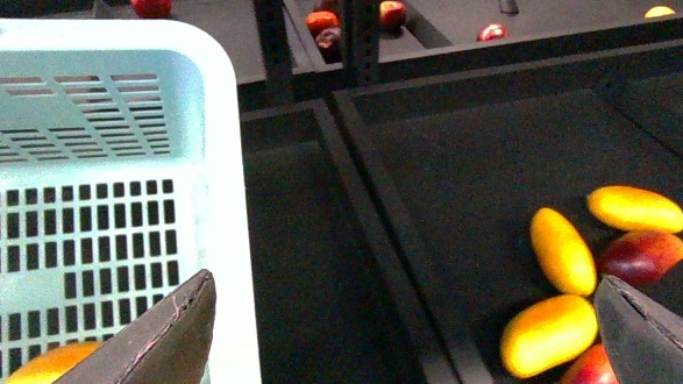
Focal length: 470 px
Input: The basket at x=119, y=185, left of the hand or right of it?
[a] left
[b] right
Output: a
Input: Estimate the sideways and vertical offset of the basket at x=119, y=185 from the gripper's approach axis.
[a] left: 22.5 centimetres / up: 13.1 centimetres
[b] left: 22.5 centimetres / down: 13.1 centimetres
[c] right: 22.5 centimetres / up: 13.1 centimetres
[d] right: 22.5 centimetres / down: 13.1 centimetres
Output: b
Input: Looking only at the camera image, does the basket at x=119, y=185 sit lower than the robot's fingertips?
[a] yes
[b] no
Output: b
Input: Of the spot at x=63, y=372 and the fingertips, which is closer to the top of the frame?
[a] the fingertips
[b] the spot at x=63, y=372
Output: a
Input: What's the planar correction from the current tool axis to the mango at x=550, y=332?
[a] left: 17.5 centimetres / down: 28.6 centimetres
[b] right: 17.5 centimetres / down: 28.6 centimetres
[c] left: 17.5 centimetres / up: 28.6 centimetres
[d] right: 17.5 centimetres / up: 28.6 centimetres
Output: b
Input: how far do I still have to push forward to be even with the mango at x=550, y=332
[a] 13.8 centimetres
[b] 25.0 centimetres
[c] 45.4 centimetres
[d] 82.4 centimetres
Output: b
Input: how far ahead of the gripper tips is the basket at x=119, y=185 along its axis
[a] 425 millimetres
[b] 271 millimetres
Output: b
